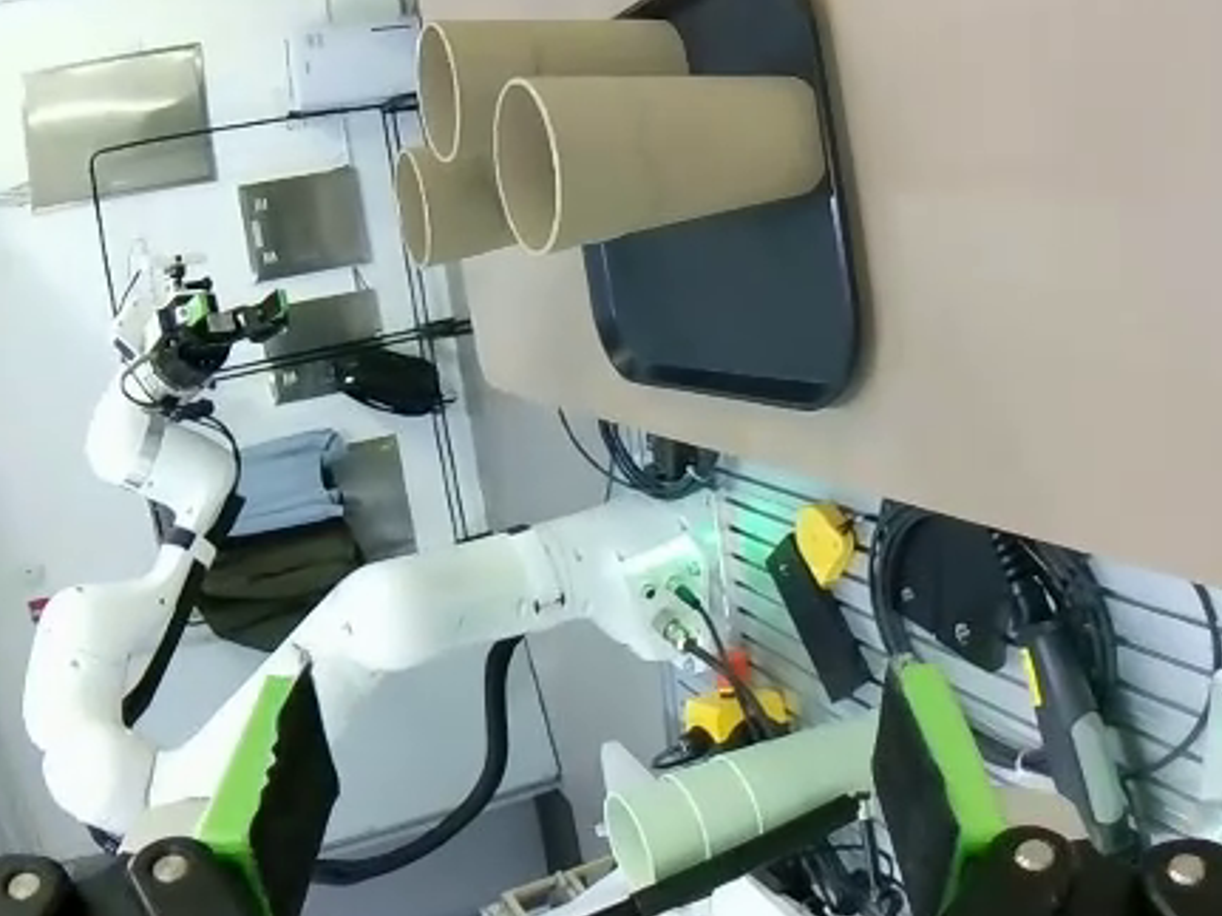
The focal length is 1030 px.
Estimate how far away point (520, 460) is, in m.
4.08
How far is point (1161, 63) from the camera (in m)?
0.32
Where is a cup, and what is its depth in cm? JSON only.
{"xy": [605, 160], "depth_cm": 45.7}
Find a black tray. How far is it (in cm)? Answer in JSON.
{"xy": [735, 307], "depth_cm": 64.3}
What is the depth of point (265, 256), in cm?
419.3
